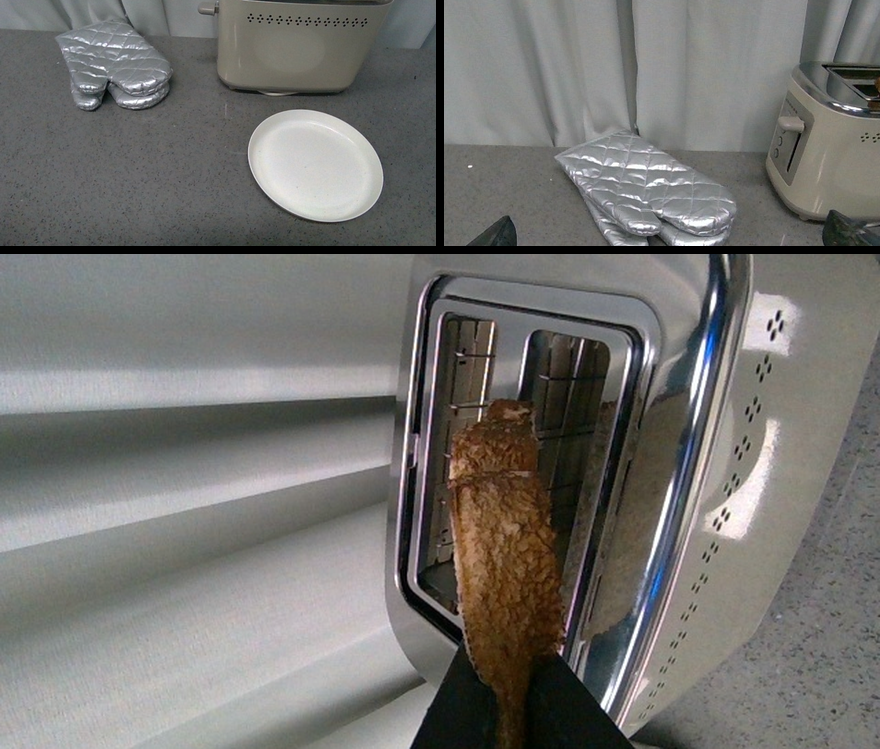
Q: Give the horizontal offset in the image from the fingertips to the toaster at 843,152. Answer in a sentence.
A: It's 9.8 inches right.
Q: Report the distance the toaster at 843,152 lies ahead of the fingertips along the gripper's heading. Tell me briefly.
A: Approximately 12.2 inches.
